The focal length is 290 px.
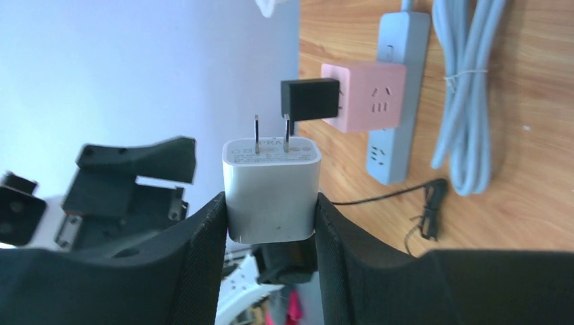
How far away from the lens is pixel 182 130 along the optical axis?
2.107ft

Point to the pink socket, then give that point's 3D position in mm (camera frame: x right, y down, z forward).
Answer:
(365,95), at (73, -58, 259)

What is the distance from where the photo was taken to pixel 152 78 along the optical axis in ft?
1.91

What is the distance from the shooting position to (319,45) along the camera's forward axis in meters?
0.49

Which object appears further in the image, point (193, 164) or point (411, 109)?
point (411, 109)

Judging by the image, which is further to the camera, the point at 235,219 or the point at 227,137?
the point at 227,137

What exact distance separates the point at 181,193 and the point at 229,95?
40.2 cm

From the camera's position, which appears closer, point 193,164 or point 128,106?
point 193,164

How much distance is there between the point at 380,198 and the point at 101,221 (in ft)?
1.01

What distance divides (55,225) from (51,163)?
44.7 cm

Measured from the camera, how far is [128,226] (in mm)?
254

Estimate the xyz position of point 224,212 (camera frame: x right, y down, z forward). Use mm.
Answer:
(-26, 22, 126)

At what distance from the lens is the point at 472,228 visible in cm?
25.1

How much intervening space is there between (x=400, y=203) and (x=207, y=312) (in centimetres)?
29.2

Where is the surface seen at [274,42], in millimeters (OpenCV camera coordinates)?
(-21, -253, 621)

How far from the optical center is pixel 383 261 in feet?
0.21

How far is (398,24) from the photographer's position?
0.867 ft

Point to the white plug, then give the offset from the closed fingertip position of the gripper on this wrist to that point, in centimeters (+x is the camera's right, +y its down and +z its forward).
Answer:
[271,176], offset (0.1, -1.3, -3.2)

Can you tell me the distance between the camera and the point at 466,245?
0.26 m
